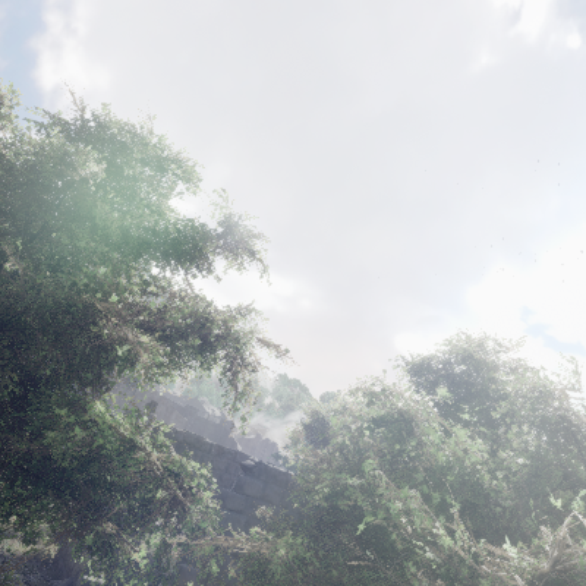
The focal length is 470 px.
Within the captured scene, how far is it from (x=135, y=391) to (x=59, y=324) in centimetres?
4193

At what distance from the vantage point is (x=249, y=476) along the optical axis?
1249 centimetres

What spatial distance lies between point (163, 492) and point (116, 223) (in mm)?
3958

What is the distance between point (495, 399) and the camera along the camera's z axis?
24.5 feet

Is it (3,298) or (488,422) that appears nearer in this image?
(3,298)

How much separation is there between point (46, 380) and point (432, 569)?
665 cm

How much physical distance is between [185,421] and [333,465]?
137 ft

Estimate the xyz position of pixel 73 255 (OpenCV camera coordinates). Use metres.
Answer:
(-3.27, -0.61, 7.26)

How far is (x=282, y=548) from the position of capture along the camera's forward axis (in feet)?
11.7

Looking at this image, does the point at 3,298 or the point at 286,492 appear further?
the point at 286,492

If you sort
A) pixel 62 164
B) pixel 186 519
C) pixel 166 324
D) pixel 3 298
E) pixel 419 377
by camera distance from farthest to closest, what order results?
pixel 419 377
pixel 166 324
pixel 62 164
pixel 3 298
pixel 186 519

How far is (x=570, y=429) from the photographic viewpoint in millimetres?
4370

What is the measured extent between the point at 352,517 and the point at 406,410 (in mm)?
4585

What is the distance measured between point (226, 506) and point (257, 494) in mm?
827

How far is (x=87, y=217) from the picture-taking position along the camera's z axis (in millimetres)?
7107

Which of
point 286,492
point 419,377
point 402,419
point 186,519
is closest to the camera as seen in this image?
point 402,419

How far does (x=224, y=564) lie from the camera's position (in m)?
12.0

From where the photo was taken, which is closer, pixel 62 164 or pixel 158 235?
pixel 62 164

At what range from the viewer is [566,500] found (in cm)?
392

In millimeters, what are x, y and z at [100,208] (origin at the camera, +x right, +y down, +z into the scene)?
(-2608, -1188, 6472)

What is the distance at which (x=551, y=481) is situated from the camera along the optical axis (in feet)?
12.9

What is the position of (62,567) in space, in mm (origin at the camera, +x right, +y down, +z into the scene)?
(-6237, 7350, 14371)

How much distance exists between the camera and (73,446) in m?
5.03
